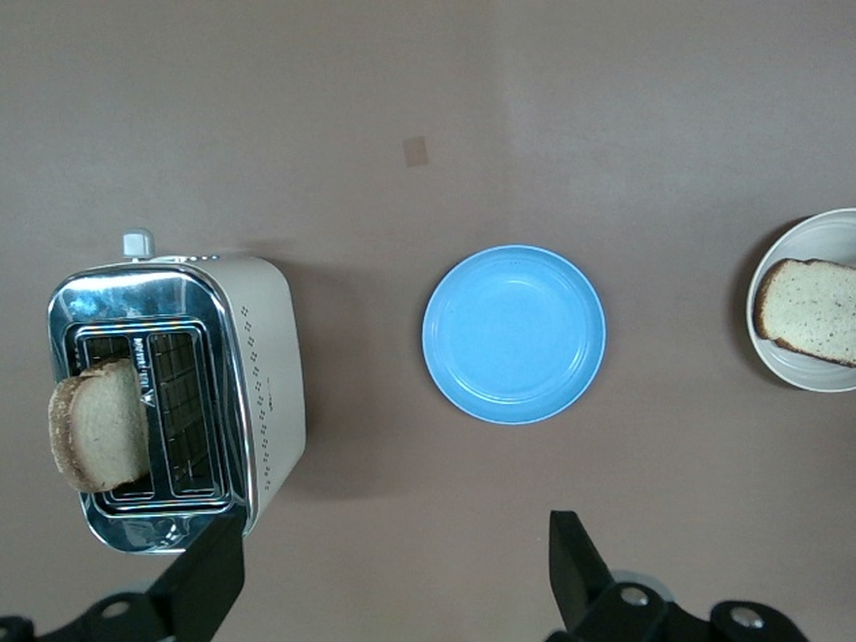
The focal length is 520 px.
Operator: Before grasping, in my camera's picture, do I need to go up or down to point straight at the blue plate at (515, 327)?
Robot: Head up to aim at the blue plate at (515, 327).
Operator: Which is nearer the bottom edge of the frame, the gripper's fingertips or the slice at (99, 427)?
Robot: The gripper's fingertips are closer to the bottom edge than the slice at (99, 427).
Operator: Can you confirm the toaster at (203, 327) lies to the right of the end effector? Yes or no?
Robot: No
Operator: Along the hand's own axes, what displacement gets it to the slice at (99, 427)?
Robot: Using the gripper's own axes, the move from the fingertips to the slice at (99, 427) is 247 mm left, 36 mm down and 230 mm forward.
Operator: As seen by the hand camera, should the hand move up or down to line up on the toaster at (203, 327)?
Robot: Looks like up.
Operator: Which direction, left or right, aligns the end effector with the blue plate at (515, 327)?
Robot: Easy: right.
